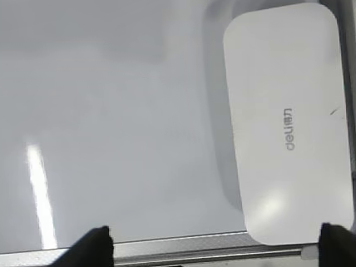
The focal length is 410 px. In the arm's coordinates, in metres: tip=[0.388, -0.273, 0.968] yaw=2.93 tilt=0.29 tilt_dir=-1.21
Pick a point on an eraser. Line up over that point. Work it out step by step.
Eraser: pixel (290, 120)
Spot straight below the gripper: (240, 176)
Error right in the picture ≈ 0.027 m
Error up in the picture ≈ 0.031 m
Picture right, in the arm's axes = (cos(yaw), sin(yaw)) = (cos(2.93), sin(2.93)) = (-0.978, 0.210)
Picture up, in the arm's axes = (-sin(yaw), cos(yaw)) = (-0.210, -0.978)
Move = error right · picture right + error up · picture up = 0.027 · (-0.978, 0.210) + 0.031 · (-0.210, -0.978) = (-0.033, -0.025) m
Goal = tip + move = (0.388, -0.273) + (-0.033, -0.025) = (0.355, -0.298) m
Length of the move = √((-0.033)² + (-0.025)²) = 0.041 m
Lined up already (within 0.02 m)? 0.041 ≥ 0.02, so no
